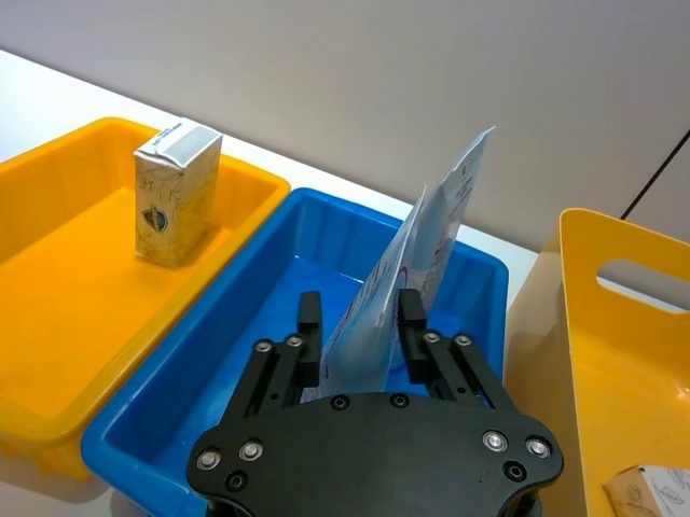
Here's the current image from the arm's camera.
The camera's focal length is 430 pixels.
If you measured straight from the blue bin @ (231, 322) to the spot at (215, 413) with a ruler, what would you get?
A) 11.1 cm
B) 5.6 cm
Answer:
B
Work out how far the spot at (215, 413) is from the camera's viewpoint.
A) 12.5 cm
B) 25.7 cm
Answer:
B
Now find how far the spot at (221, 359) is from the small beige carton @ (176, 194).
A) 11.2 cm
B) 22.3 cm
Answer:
A
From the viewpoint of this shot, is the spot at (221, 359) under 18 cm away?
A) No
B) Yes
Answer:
A
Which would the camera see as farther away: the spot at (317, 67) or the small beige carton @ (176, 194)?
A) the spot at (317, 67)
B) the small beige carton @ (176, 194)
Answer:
A
